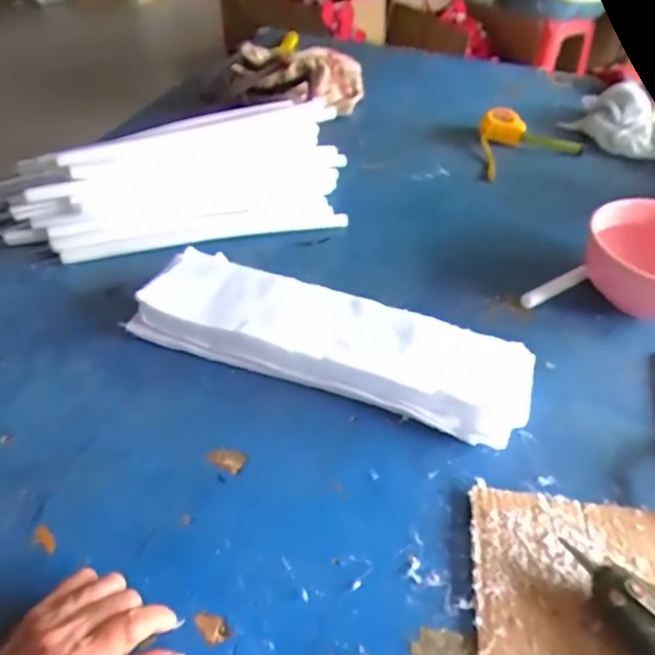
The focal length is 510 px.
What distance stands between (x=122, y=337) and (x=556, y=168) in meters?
0.630

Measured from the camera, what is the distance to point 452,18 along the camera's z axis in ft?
5.960

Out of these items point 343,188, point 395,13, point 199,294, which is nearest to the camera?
point 199,294

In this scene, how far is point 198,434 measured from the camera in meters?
0.436

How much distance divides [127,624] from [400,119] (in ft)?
2.551

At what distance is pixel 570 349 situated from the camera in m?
0.513

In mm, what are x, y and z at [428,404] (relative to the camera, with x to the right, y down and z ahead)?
(83, 63, 422)

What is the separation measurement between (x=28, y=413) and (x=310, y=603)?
0.294 meters

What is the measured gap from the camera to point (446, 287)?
566 mm

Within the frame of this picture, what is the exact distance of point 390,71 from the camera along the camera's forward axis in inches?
35.83

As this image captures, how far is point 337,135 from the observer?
2.521 ft

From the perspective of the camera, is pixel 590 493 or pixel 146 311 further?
pixel 146 311

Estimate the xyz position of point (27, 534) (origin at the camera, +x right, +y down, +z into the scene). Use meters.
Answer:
(-0.216, 0.149, 0.370)

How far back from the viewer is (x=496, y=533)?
37.0 cm

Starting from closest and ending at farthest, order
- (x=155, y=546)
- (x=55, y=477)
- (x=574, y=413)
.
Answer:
(x=155, y=546) < (x=55, y=477) < (x=574, y=413)

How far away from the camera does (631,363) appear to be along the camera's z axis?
1.625 ft

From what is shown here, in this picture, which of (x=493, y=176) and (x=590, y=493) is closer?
(x=590, y=493)

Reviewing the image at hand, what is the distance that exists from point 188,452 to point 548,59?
2.249 m

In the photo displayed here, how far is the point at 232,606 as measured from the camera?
13.28 inches

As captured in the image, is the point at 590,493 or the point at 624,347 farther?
the point at 624,347

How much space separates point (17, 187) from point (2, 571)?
418mm

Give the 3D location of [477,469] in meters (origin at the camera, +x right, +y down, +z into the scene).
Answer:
(0.121, 0.114, 0.415)

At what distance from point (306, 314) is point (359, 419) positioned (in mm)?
111
